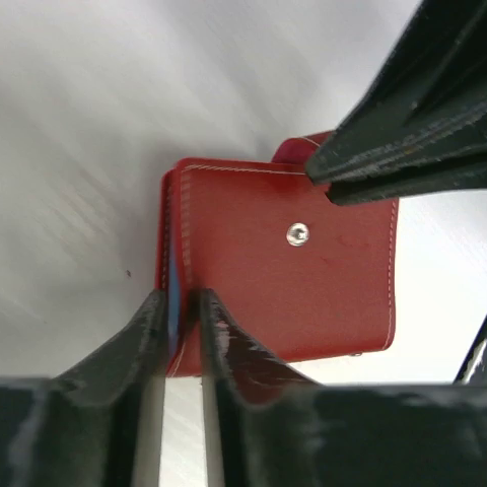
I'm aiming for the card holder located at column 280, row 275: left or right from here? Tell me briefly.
That's right.
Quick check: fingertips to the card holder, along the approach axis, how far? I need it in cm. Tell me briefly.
It's 1.3 cm.
